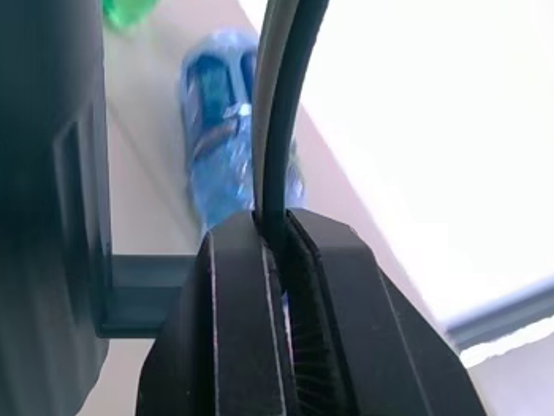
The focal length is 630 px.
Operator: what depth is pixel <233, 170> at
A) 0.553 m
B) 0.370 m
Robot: B) 0.370 m
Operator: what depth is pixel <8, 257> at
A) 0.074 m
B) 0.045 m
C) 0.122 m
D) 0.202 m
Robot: A) 0.074 m
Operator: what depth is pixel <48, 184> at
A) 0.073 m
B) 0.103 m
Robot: A) 0.073 m
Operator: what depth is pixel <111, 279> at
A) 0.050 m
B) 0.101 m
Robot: B) 0.101 m
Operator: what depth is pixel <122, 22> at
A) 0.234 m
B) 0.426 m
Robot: B) 0.426 m
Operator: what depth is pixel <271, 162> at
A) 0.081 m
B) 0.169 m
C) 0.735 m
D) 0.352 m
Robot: A) 0.081 m
